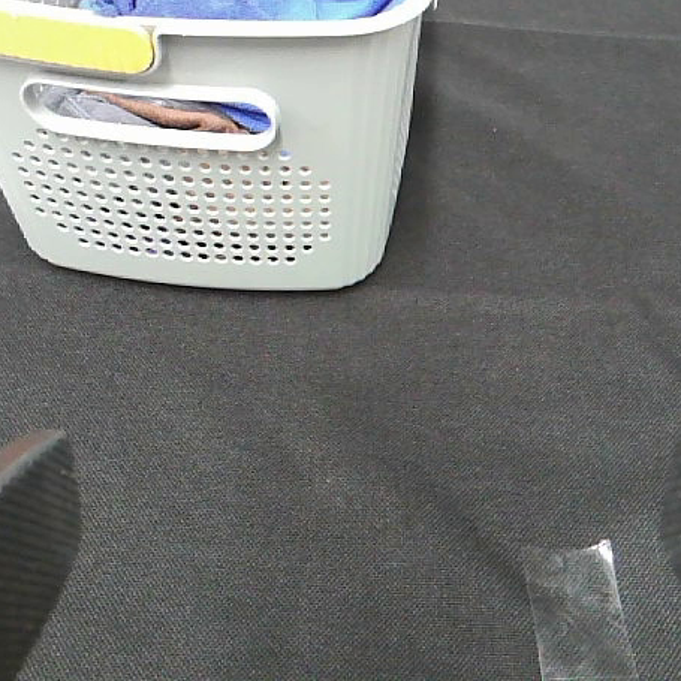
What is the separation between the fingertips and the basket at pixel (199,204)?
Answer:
12.1 inches
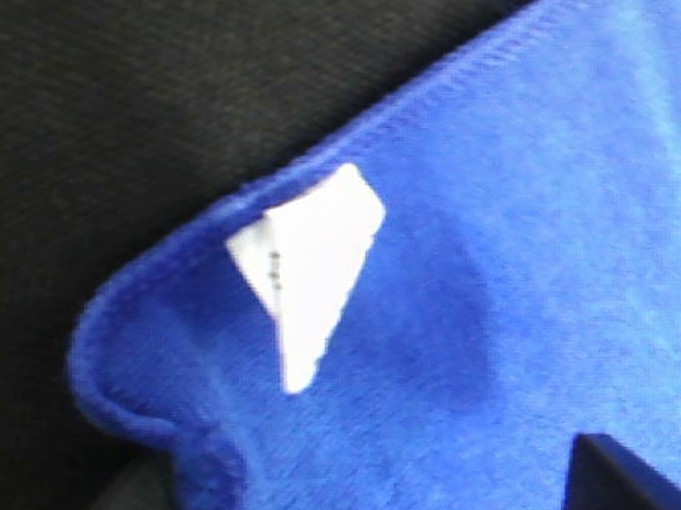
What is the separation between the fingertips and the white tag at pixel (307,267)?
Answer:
1.5 inches
